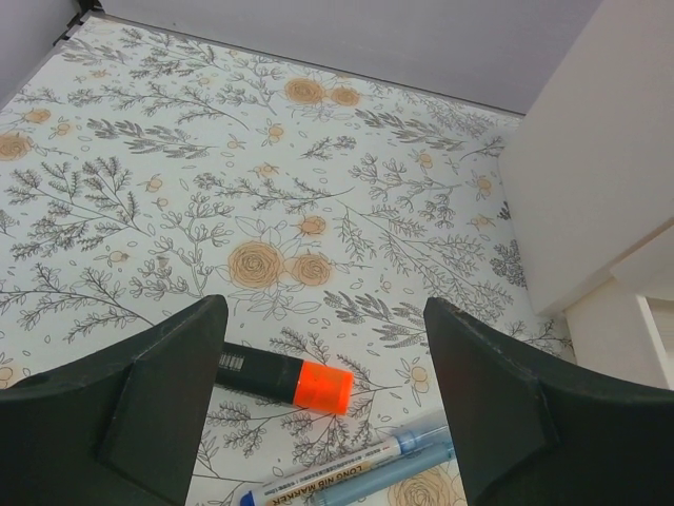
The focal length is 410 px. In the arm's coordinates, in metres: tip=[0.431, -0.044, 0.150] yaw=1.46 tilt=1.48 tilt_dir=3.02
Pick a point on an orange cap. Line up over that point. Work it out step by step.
Orange cap: at (323, 387)
Going straight down, the gripper lands at: (295, 394)
Gap right in the picture ≈ 0.017 m
Gap up in the picture ≈ 0.005 m
Picture right, in the arm's axes = (cos(yaw), sin(yaw)) = (cos(1.46), sin(1.46)) = (0.111, 0.994)
Picture up, in the arm's axes = (-sin(yaw), cos(yaw)) = (-0.994, 0.111)
Move = gap right * picture right + gap up * picture up = 0.017 * (0.111, 0.994) + 0.005 * (-0.994, 0.111) = (-0.003, 0.017) m
New position = tip + move = (0.431, -0.044) + (-0.003, 0.017) = (0.428, -0.027) m
Length of the move = sqrt((-0.003)^2 + 0.017^2) = 0.017 m
Lined up before the move (within 0.02 m)? 0.017 < 0.02, so yes
